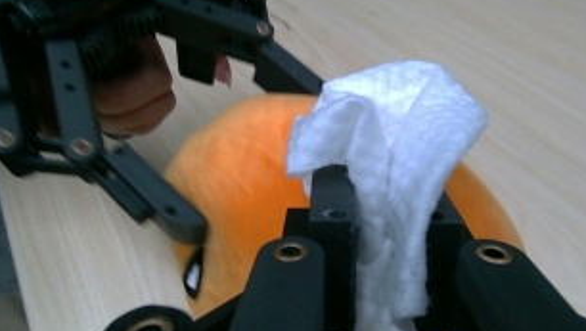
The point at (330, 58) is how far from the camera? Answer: about 0.356 metres
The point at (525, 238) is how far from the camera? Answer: about 0.225 metres
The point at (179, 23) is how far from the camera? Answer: about 0.188 metres
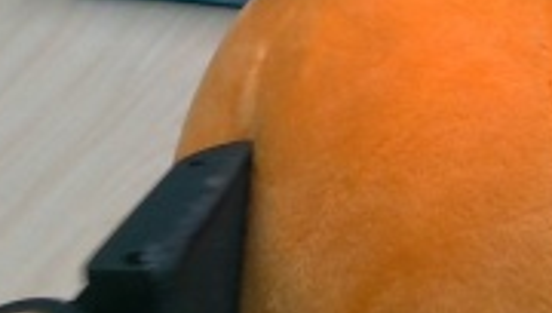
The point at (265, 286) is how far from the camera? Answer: about 0.083 metres
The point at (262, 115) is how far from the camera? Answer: about 0.094 metres
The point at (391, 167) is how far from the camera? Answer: about 0.076 metres
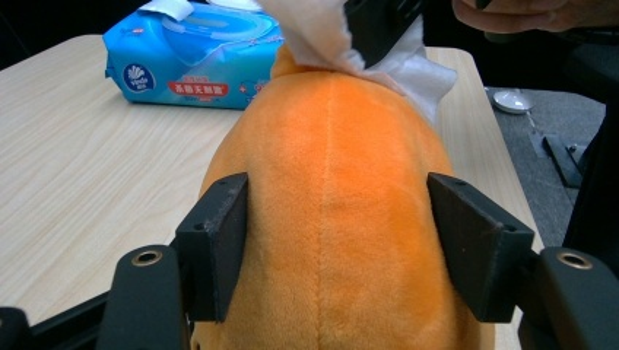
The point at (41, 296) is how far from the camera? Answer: about 0.177 metres
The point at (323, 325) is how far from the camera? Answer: about 0.063 metres
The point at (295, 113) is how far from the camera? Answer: about 0.094 metres
